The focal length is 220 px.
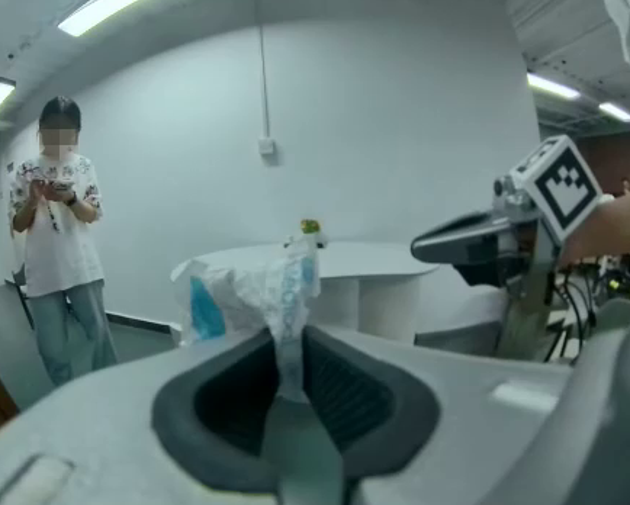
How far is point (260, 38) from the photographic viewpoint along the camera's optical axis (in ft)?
2.97

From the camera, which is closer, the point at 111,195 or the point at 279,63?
the point at 279,63

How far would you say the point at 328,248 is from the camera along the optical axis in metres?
1.12

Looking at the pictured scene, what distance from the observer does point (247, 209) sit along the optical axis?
1206mm

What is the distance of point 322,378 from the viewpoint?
0.10 metres

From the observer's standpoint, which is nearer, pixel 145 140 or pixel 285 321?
pixel 285 321

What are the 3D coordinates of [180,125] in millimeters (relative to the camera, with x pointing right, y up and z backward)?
(-822, 783, -1049)

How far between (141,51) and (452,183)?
7.546 feet

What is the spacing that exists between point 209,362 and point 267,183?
1198 mm

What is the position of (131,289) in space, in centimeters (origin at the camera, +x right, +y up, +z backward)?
(-142.7, -34.6, -137.3)

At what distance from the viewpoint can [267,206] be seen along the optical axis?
1.20 m

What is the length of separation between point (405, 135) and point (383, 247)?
2.093ft

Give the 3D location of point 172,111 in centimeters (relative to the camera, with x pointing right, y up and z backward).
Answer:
(-89.1, 89.1, -101.7)

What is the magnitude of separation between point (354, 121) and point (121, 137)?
1.60 metres

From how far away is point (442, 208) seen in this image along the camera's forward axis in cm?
120.5

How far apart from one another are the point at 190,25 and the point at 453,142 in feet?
6.13

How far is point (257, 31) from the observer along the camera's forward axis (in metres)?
0.89

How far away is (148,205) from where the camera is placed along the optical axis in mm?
1189

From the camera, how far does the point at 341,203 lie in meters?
1.20

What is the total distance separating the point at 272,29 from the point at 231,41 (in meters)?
0.27

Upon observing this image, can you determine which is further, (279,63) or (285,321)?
(279,63)
